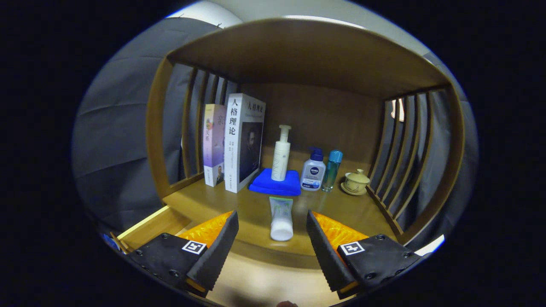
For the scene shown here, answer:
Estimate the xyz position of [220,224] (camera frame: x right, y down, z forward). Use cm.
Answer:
(-5.2, 7.0, 10.9)

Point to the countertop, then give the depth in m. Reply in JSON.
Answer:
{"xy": [239, 204], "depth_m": 0.289}

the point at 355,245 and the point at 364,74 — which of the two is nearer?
the point at 355,245

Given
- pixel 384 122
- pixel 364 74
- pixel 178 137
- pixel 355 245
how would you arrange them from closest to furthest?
pixel 355 245 < pixel 364 74 < pixel 384 122 < pixel 178 137

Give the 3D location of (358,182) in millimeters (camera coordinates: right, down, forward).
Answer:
(226, 75, 340)

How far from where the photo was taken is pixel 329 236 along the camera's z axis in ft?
0.295

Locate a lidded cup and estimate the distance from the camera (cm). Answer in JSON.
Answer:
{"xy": [356, 182], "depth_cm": 34.3}

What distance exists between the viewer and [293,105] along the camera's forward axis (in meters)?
0.436

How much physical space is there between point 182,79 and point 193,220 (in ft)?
3.038

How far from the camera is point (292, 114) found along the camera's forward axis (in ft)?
1.463

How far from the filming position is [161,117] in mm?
201

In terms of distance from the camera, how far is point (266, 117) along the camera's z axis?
46.8 centimetres

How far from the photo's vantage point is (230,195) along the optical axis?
323 millimetres

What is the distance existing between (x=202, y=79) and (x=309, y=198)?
0.466 metres

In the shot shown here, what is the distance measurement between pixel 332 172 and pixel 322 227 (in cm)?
28.3

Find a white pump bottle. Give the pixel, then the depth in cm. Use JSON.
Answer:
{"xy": [281, 160], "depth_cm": 38.5}

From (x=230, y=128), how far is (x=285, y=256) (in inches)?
12.05

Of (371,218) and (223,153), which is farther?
(223,153)

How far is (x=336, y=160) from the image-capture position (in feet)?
1.146

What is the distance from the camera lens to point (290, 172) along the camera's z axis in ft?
1.538
